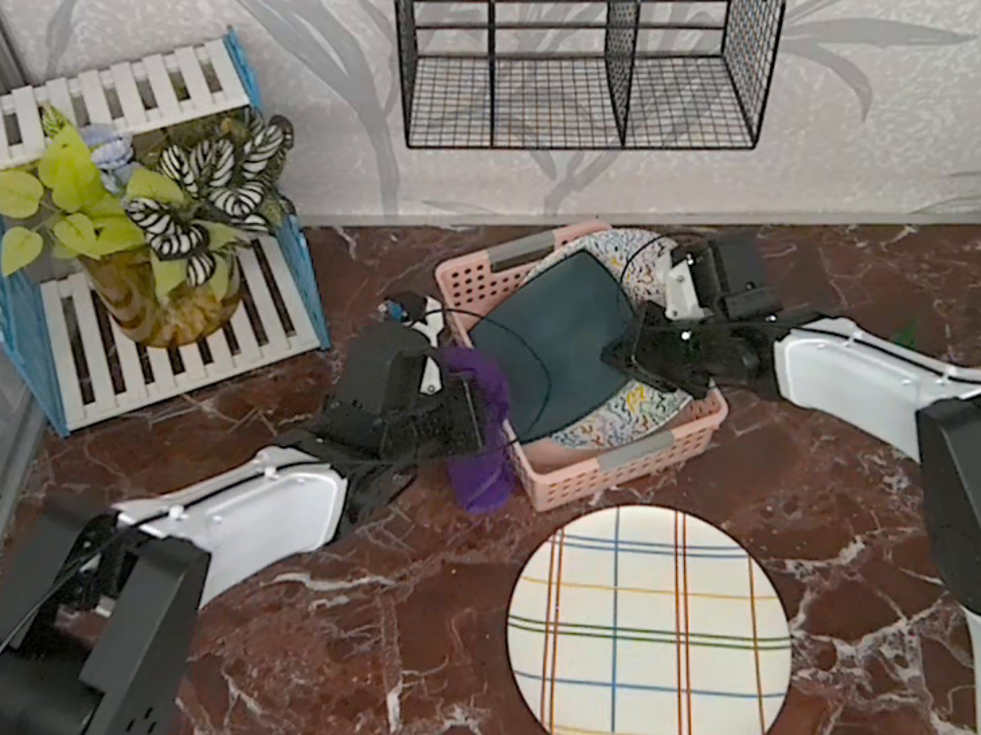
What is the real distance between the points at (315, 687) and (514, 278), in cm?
48.0
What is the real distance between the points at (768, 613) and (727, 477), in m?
0.147
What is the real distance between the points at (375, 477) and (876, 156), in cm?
80.2
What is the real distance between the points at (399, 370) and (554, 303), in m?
0.377
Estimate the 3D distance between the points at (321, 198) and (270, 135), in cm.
30.5
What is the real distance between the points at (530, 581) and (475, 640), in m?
0.074
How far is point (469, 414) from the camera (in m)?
0.835
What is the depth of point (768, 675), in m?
0.870
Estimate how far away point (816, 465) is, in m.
1.015
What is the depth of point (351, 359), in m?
0.727
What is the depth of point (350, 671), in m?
0.880
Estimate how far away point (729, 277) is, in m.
0.827
